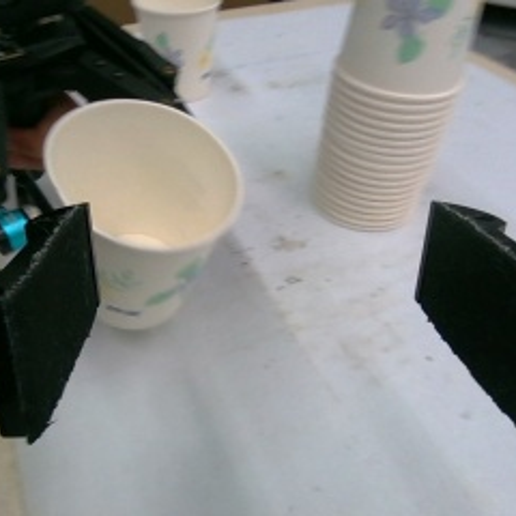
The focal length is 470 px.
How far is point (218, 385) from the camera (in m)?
0.226
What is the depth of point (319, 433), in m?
0.210
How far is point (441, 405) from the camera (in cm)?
22.0
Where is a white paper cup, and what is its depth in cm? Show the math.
Pixel: (407, 44)
Edge pixels: (342, 47), (467, 47)
Size in the image = 467 - 342 = 125 px
True size ~ 6.2 cm
Depth = focal length * true size / size in the image = 470 * 6.2 / 125 = 23.3 cm
